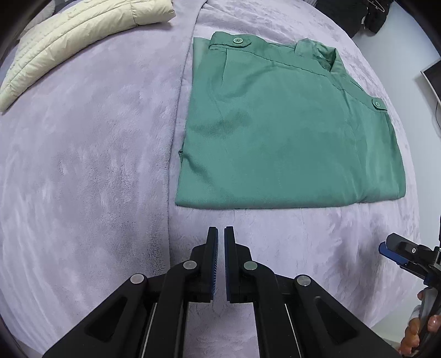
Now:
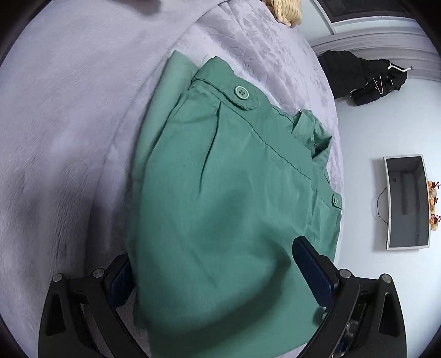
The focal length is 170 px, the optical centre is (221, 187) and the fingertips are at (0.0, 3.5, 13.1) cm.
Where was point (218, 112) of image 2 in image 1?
[226, 53]
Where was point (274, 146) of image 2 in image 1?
[279, 61]
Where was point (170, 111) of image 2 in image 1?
[201, 61]
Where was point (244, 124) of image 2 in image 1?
[246, 53]
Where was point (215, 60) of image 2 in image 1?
[215, 33]
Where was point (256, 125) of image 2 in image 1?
[256, 52]
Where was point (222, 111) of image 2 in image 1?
[228, 52]
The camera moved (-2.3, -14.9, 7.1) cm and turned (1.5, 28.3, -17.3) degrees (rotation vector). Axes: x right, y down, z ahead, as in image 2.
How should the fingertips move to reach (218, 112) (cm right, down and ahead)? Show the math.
Match in image 1: (226, 53)
Lens distortion: too large to triangulate
Depth ≈ 13.1 cm
Right of the camera ≈ -0.2 cm
Down from the camera ≈ -6.2 cm
Offset = (right, down, depth) - fingertips = (-0.2, -6.2, 13.1) - (0.0, 3.5, 13.1) = (-0.2, -9.7, 0.0) cm
Would closing now pinch that exact spot? no
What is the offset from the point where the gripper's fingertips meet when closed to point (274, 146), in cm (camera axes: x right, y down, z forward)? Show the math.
Match in image 1: (279, 61)
Lens distortion: too large to triangulate
Depth ≈ 18.3 cm
Right of the camera ≈ 6.1 cm
Down from the camera ≈ -4.6 cm
Offset = (right, down, depth) - fingertips = (6.1, -4.6, 18.3) - (0.0, 3.5, 13.1) = (6.1, -8.1, 5.2) cm
Would closing now pinch that exact spot? no
